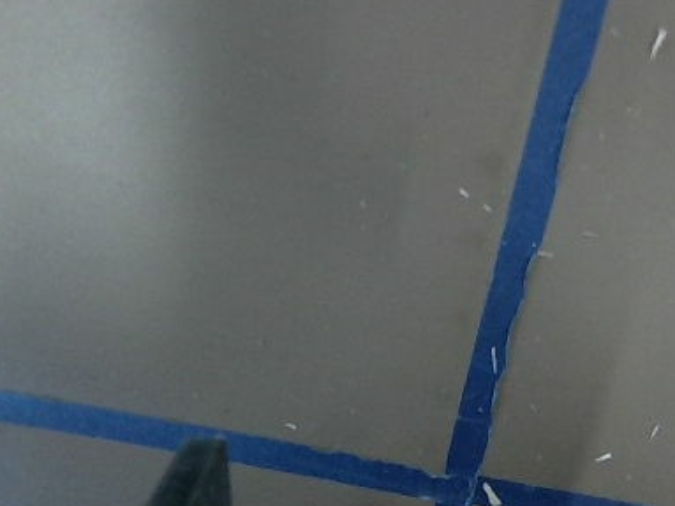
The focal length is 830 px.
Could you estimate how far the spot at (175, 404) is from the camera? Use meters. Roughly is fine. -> 0.23
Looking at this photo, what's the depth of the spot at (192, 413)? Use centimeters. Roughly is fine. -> 23
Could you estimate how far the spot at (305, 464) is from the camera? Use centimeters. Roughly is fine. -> 23
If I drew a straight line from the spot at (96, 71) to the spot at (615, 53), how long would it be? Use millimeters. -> 118
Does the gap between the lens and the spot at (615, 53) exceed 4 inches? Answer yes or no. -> Yes
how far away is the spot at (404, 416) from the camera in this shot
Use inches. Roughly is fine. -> 9
